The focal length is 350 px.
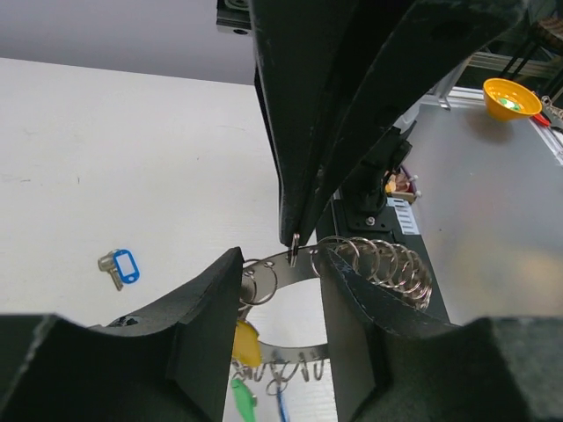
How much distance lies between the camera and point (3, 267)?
40.4 cm

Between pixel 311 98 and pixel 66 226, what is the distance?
458 mm

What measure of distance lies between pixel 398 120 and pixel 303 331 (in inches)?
11.12

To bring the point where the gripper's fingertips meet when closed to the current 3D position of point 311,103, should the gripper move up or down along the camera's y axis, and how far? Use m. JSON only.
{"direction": "up", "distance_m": 0.050}

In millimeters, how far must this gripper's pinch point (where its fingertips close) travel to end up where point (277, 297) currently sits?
301

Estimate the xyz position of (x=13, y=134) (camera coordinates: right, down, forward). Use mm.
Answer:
(-418, -128, 528)

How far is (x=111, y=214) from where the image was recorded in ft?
1.541

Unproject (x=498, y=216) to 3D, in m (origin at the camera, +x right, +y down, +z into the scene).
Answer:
(0.368, 0.000, 0.586)

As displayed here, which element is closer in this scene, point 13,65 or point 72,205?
point 72,205

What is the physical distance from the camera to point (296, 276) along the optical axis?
0.174 metres

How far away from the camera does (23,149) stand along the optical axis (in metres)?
0.512

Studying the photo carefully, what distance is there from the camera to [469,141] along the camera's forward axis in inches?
27.78

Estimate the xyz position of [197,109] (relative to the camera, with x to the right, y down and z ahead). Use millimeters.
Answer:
(-158, -196, 630)

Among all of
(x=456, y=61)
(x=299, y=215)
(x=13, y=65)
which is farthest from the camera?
(x=13, y=65)

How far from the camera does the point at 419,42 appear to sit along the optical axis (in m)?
0.079

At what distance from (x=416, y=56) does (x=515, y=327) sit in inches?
2.79

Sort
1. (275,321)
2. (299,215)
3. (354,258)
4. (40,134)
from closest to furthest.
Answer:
(299,215)
(354,258)
(275,321)
(40,134)

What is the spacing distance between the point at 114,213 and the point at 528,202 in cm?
69.3

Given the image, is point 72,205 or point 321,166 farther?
point 72,205

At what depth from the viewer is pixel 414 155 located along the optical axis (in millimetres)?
649

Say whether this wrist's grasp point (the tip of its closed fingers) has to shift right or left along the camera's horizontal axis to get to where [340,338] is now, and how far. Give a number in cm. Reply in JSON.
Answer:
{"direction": "right", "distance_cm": 1.9}

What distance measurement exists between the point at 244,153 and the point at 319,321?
0.303 m

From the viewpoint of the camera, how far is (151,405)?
6.0cm

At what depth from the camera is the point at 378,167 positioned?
48.8cm

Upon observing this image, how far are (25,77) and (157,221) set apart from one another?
407 mm

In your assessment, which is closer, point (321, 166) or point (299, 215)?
point (321, 166)

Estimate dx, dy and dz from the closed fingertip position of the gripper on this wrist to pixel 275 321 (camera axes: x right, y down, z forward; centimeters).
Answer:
(-0.8, 11.0, 27.0)
